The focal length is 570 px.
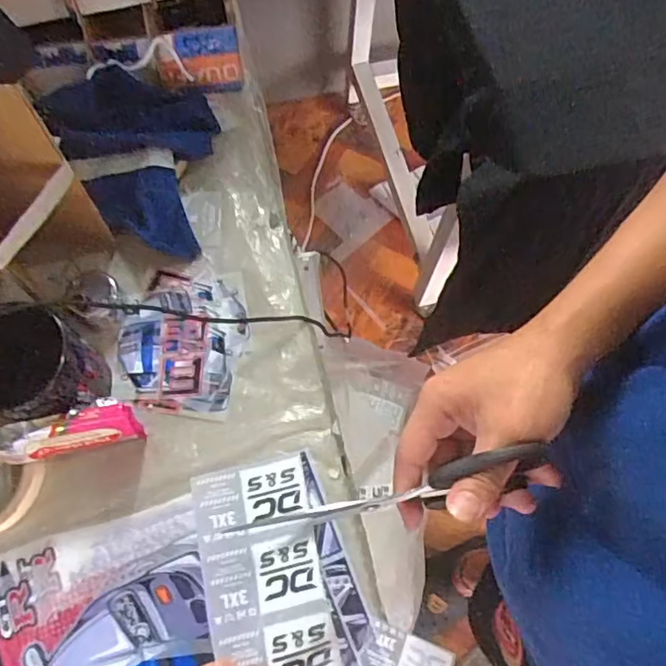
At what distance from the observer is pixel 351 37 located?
1.411 meters

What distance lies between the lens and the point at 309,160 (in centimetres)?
150.9

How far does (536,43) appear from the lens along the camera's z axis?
0.463 m

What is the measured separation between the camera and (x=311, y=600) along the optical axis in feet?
0.998

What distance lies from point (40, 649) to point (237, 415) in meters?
0.221

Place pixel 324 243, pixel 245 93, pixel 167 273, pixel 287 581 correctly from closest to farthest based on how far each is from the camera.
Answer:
pixel 287 581 → pixel 167 273 → pixel 245 93 → pixel 324 243

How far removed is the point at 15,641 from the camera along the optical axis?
42.1 cm

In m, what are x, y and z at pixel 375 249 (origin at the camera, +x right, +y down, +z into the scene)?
(0.107, -0.209, 1.418)

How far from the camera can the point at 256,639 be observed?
30.6cm

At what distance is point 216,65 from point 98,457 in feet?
1.278

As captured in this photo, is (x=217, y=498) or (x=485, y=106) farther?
(x=485, y=106)

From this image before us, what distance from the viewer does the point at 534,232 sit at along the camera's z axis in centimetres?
52.4

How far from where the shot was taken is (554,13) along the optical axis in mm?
480

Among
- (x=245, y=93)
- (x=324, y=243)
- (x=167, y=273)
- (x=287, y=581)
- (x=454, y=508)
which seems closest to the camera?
(x=454, y=508)

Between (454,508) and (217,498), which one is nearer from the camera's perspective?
(454,508)

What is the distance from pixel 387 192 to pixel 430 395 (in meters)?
1.168

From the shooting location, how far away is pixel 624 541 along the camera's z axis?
0.975 ft

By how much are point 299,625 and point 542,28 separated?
48.7 cm

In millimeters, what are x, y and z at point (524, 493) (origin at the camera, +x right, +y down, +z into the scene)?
(114, 96, 338)

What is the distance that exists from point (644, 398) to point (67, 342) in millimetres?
398

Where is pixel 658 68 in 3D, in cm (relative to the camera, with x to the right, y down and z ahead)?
(25.9, -21.0, 45.0)

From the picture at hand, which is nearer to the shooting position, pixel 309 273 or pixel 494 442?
pixel 494 442

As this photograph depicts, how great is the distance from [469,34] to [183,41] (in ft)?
0.856
